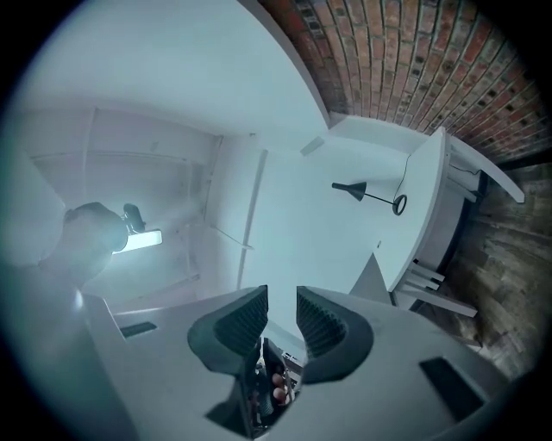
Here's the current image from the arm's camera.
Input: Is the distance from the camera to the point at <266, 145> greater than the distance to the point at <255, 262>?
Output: no
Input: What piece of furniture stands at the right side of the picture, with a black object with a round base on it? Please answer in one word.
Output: Table
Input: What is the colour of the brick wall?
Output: Reddish brown
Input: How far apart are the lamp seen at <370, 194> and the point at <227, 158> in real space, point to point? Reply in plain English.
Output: The Euclidean distance from the lamp seen at <370, 194> to the point at <227, 158> measures 5.5 feet.
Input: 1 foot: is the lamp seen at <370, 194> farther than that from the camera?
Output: yes
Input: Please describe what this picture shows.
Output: A fisheye view from a gripper shows its dark jaws in front of a pale room with a white table, a black lamp-like object, a brick wall and a wooden floor.
